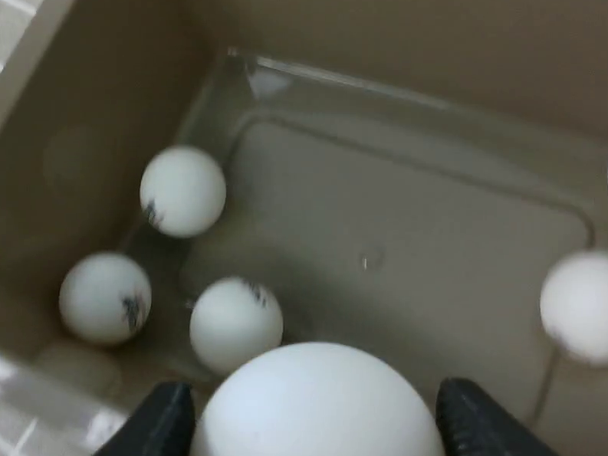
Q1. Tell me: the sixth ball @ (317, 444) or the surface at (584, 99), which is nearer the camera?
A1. sixth ball @ (317, 444)

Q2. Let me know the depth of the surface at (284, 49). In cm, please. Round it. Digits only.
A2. 37

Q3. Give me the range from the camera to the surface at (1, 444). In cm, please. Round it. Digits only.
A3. 34

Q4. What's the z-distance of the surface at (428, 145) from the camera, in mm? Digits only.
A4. 337

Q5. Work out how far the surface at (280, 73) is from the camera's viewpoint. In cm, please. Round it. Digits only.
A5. 37

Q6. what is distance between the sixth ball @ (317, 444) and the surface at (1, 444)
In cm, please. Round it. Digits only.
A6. 30

